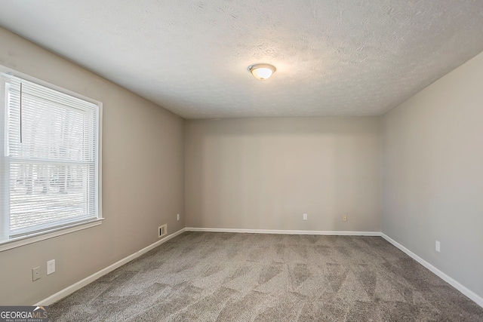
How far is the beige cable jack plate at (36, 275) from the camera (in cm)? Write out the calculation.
Endpoints: (35, 267), (36, 280)
Real size ≈ 11.9 cm
Size in the image = √((36 - 35)² + (280 - 267)²) = 13 px
Focal length ≈ 240 px
Depth = focal length · real size / size in the image = 240 · 11.9 / 13 = 219.7 cm
